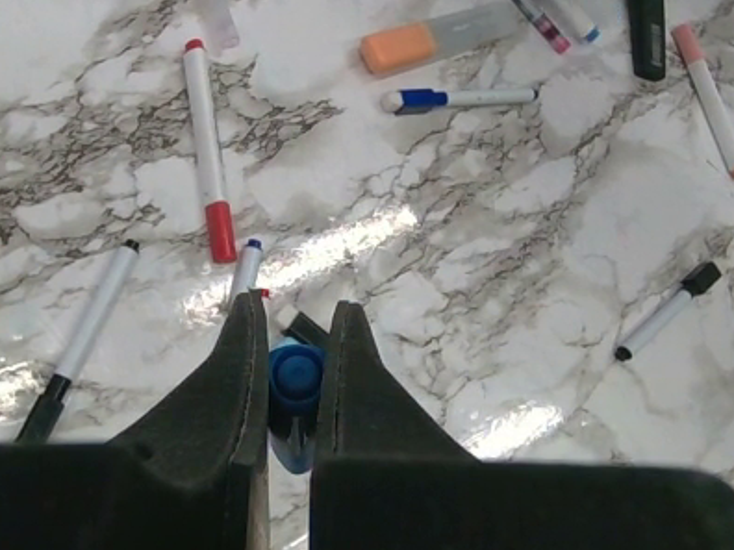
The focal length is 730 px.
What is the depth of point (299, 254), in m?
0.389
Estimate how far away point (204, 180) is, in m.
0.374
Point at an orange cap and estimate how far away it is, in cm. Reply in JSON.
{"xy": [395, 49], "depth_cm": 42.8}
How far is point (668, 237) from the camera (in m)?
0.489
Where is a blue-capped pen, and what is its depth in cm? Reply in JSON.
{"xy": [406, 102], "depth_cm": 42.6}
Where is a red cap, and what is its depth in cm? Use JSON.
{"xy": [217, 215], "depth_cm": 36.9}
